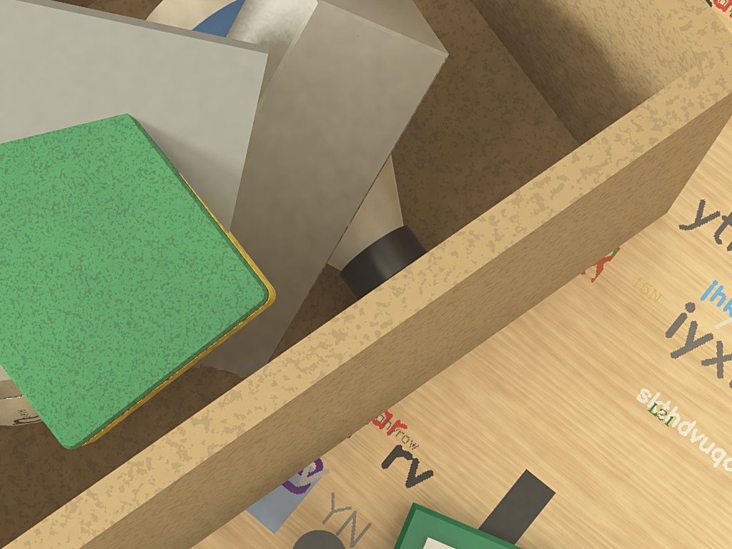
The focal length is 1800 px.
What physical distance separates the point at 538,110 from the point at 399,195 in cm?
6.1

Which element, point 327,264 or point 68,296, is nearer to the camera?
point 68,296

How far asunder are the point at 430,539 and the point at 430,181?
0.431 ft

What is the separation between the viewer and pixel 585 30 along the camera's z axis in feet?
1.863

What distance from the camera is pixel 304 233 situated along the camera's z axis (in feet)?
1.856

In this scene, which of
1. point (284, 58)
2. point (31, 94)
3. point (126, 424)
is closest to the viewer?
point (31, 94)

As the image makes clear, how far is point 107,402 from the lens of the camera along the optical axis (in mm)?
496

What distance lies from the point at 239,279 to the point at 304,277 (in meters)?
0.080

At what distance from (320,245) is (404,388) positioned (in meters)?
0.076

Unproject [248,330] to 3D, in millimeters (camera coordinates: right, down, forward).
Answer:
(-38, 18, 580)

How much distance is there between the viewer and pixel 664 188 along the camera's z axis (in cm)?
58.7

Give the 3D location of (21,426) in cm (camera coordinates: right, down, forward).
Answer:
(-12.3, 5.4, 64.3)

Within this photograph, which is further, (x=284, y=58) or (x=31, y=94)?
(x=284, y=58)

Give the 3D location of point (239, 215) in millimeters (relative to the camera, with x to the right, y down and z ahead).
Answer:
(-39, -18, 556)

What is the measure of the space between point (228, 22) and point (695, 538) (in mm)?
244

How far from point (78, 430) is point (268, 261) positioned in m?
0.098

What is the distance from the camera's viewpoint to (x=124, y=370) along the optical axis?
1.629ft

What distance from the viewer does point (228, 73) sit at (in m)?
0.495

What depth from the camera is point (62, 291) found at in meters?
0.497

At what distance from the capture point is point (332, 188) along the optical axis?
559mm

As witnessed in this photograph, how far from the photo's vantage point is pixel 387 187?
621 millimetres

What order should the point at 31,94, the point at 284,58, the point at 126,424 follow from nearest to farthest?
the point at 31,94, the point at 284,58, the point at 126,424

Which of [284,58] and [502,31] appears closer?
[284,58]
